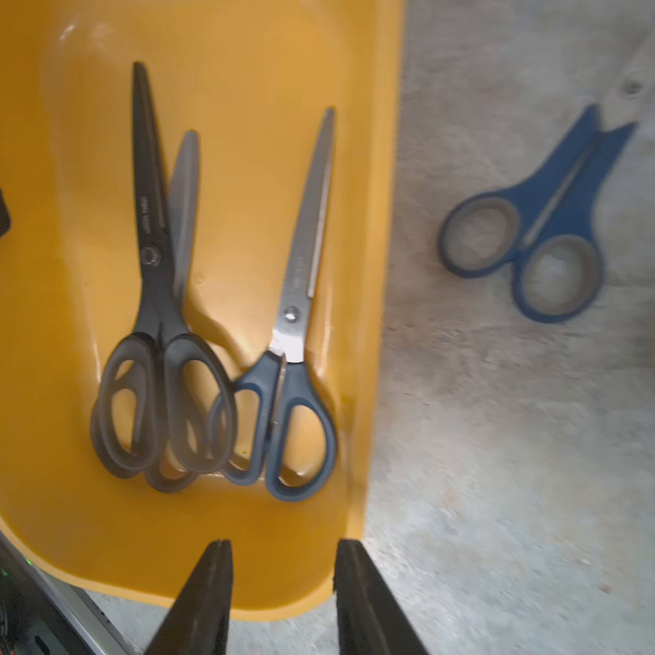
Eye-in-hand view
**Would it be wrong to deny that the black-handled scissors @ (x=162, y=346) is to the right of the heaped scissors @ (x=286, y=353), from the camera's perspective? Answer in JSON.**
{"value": "no"}

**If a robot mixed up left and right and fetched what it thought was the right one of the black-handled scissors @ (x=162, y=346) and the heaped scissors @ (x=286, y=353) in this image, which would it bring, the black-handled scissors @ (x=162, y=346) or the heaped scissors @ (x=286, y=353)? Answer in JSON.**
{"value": "the black-handled scissors"}

